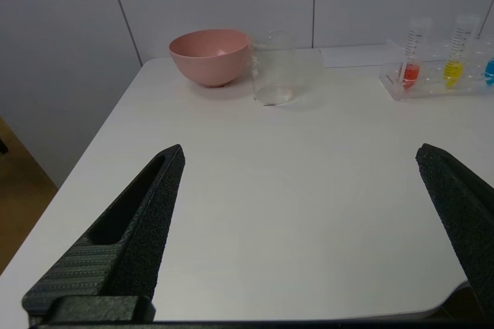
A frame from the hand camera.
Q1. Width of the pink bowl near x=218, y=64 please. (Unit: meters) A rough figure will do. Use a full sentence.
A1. The physical width of the pink bowl near x=218, y=64 comes out to 0.13 m.

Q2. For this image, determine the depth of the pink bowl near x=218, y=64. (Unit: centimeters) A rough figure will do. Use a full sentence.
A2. Looking through the camera, the pink bowl near x=218, y=64 is about 49 cm away.

